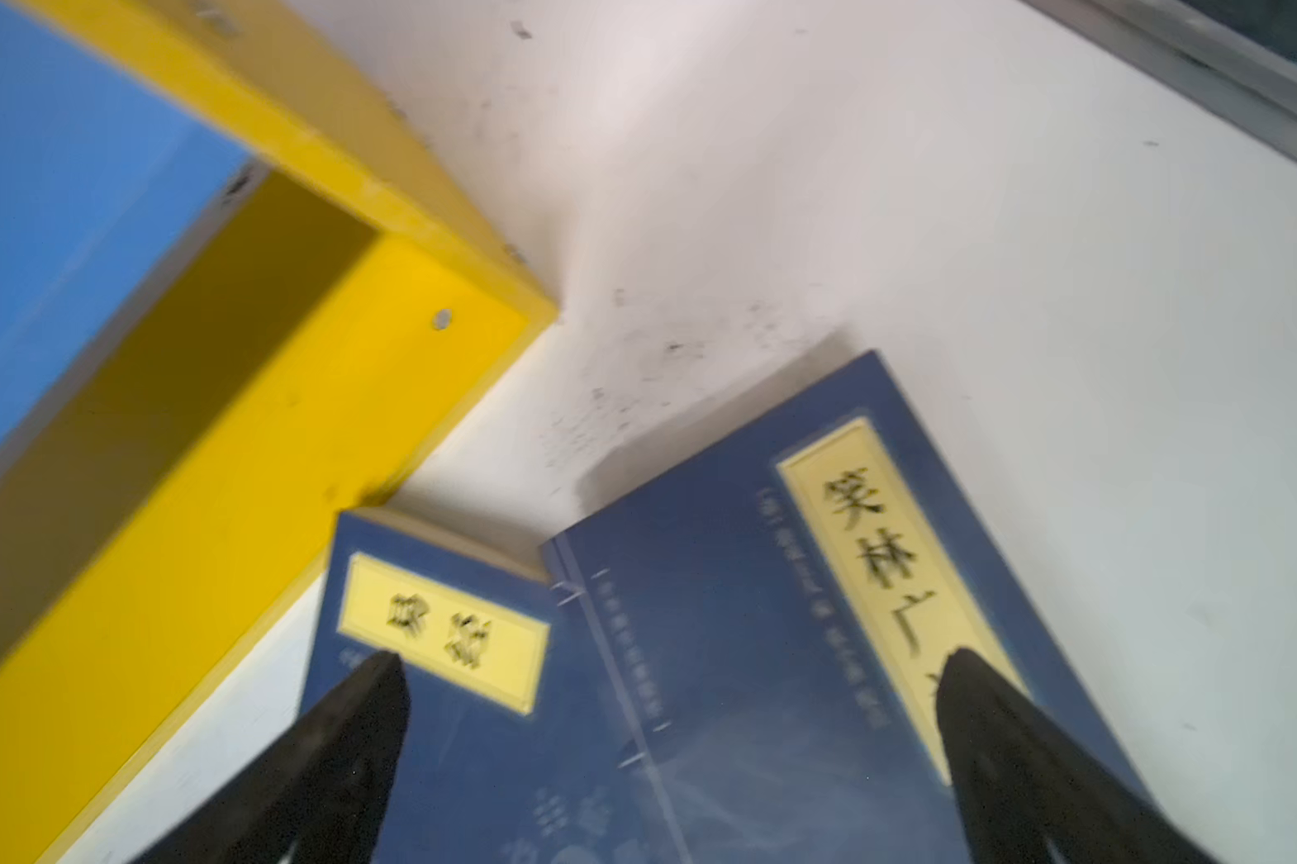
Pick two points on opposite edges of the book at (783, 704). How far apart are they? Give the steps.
True size ≈ 12.8 cm
Endpoints: (634, 793), (1010, 571)
Apparent size = √((1010 - 634)² + (793 - 571)²) = 437 px
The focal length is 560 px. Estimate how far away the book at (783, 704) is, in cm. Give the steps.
Distance = focal length · true size / apparent size = 560 · 12.8 / 437 = 16.4 cm
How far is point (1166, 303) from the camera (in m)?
0.179
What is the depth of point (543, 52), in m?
0.292
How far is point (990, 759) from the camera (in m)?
0.080
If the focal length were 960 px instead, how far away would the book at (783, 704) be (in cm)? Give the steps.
Distance = focal length · true size / apparent size = 960 · 12.8 / 437 = 28.1 cm
